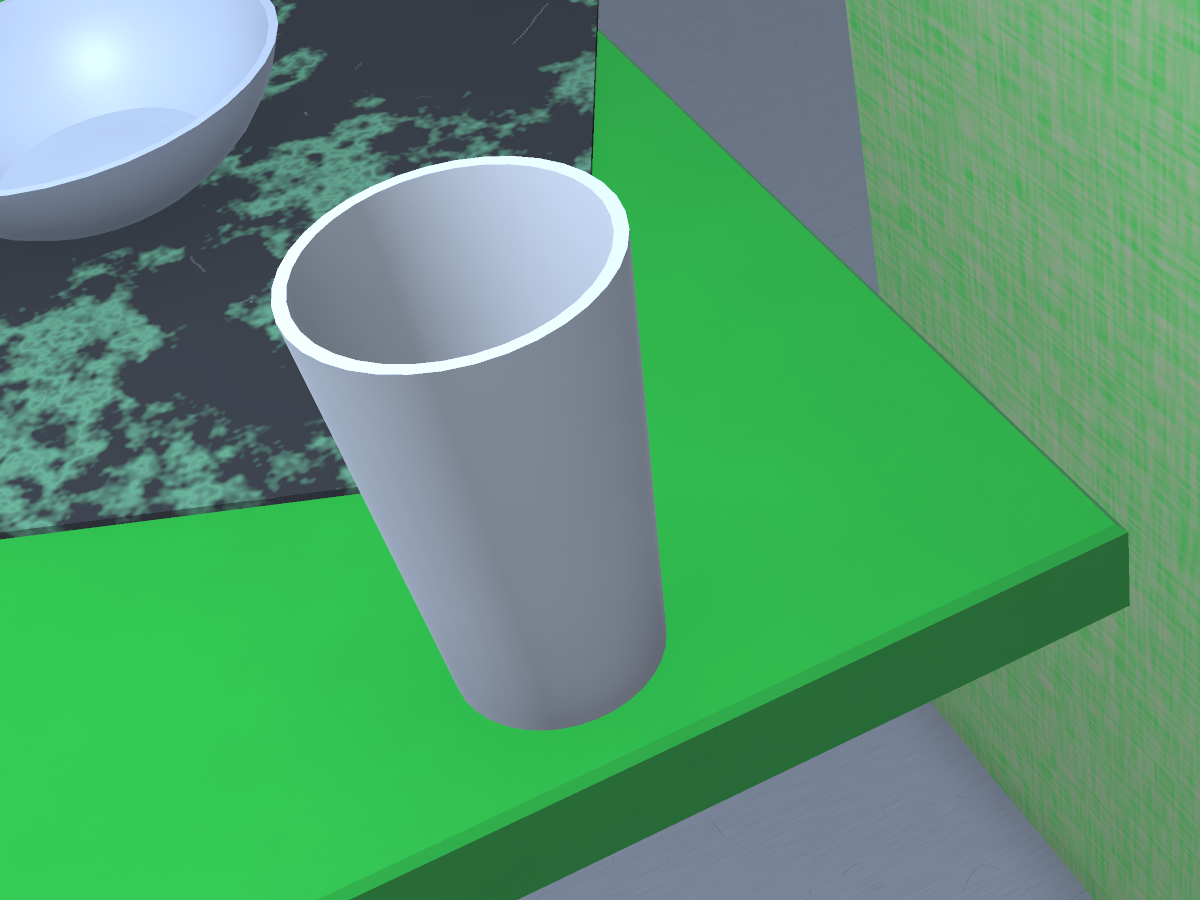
Longest visible extent of the cup at (499, 432)? Reply in plain English.
It measures roughly 121 millimeters.
Wider than 32 millimeters? I mean the cup at (499, 432). (yes/no)
Yes.
Camera-to-cup at (499, 432) range? Reply in plain English.
That's 370 millimeters.
